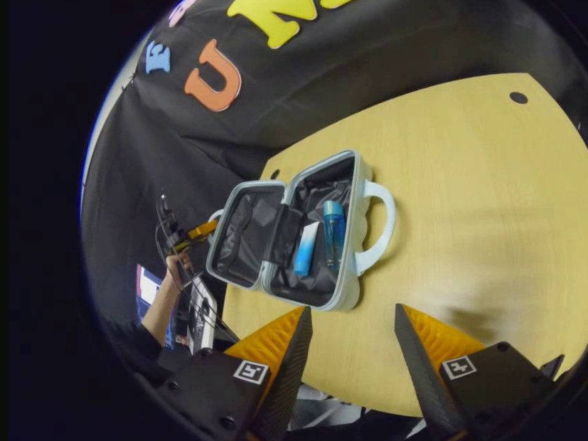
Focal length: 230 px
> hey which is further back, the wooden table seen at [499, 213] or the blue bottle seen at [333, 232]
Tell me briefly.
Farther: the blue bottle
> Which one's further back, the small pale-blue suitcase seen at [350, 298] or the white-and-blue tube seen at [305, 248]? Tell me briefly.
My answer is the white-and-blue tube.
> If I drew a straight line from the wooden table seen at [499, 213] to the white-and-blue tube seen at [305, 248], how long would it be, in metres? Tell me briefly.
I'd say 0.376 m.
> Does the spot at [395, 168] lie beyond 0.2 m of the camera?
yep
